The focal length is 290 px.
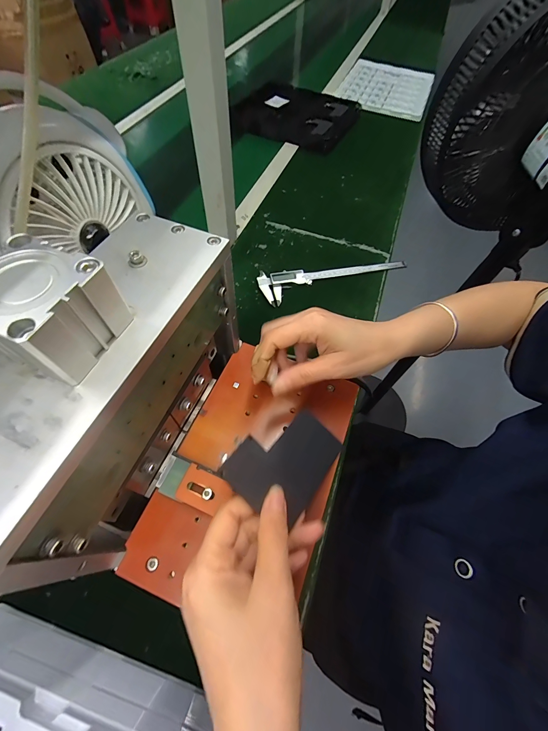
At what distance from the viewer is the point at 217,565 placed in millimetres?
168

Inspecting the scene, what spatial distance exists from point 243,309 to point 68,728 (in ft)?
1.501

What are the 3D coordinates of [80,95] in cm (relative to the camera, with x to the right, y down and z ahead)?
(-55.4, -77.1, 84.1)

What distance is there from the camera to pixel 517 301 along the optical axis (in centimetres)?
31.1

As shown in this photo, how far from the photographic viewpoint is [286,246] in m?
0.574

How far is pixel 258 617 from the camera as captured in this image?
14.8 cm

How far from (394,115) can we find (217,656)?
1275mm

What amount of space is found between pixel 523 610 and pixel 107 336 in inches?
11.49

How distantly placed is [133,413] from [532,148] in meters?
0.603

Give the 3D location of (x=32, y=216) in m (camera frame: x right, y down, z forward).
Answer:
(-0.244, -0.151, 0.298)

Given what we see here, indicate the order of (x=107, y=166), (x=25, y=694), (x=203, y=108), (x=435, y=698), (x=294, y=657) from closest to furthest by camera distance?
(x=294, y=657) → (x=435, y=698) → (x=25, y=694) → (x=107, y=166) → (x=203, y=108)

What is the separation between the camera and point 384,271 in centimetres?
55.8

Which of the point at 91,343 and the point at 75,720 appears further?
the point at 75,720

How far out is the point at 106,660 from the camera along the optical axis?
0.262 metres

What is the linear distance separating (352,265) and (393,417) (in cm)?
73.9

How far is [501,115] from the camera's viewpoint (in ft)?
1.527

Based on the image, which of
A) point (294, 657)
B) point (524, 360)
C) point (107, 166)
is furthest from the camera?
point (107, 166)

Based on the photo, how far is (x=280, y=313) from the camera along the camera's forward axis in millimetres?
497

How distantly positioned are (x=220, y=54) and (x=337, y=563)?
2.267 ft

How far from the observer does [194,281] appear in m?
0.196

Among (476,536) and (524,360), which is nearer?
(476,536)

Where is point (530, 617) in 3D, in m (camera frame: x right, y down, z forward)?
(0.152, 0.149, 0.174)

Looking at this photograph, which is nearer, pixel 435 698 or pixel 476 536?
pixel 435 698
